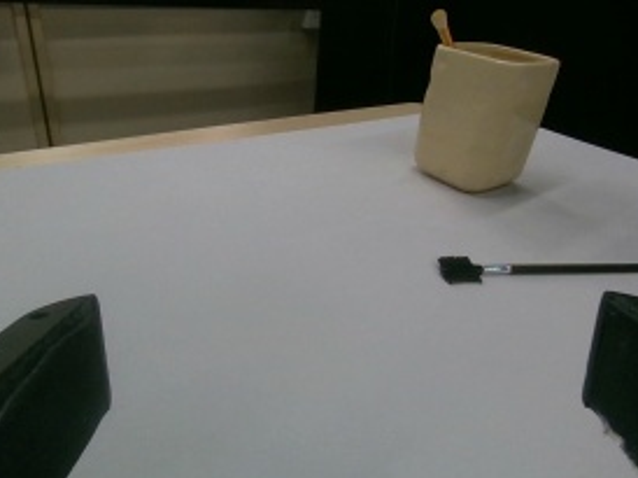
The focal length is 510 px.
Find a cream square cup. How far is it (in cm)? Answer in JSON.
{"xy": [492, 80], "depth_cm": 39.0}
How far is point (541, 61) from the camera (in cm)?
41.2
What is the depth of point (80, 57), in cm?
137.5
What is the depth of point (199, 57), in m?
1.582
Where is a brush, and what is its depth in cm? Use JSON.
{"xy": [457, 271], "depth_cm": 32.6}
